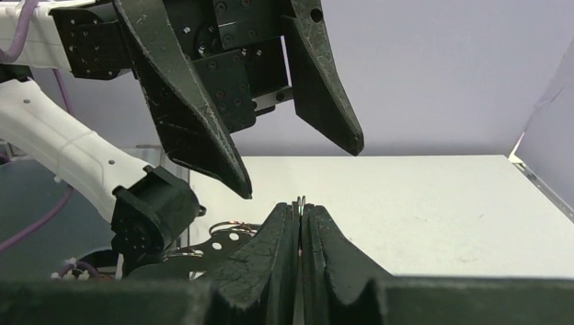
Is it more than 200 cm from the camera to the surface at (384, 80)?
no
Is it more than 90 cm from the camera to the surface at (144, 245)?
no
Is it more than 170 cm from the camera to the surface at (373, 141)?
no
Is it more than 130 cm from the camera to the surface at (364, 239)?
no
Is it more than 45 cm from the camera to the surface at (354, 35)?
yes
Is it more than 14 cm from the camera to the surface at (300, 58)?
yes
